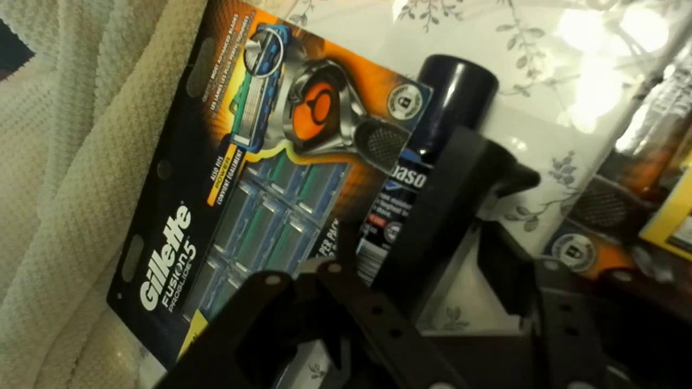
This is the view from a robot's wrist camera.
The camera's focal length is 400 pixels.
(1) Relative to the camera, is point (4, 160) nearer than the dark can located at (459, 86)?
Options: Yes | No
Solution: No
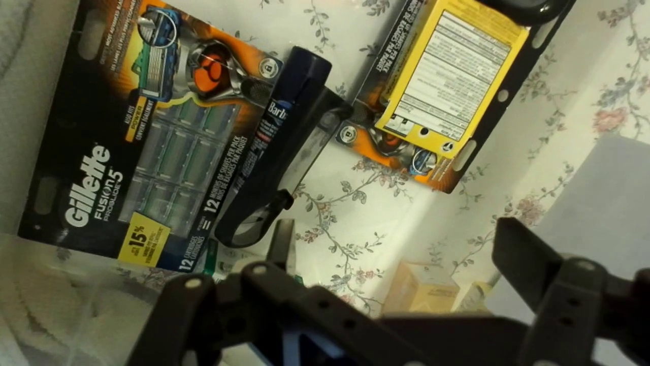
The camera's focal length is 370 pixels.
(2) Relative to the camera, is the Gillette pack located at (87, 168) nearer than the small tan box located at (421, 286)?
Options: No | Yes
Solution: Yes
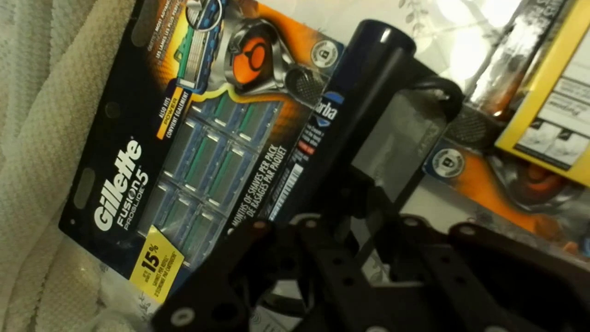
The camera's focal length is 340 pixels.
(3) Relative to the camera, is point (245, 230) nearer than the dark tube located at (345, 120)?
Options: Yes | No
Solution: Yes
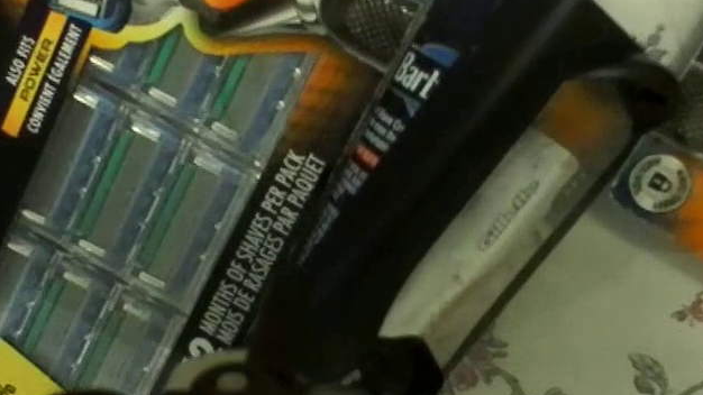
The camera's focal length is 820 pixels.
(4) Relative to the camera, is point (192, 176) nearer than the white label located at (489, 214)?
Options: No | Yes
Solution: No
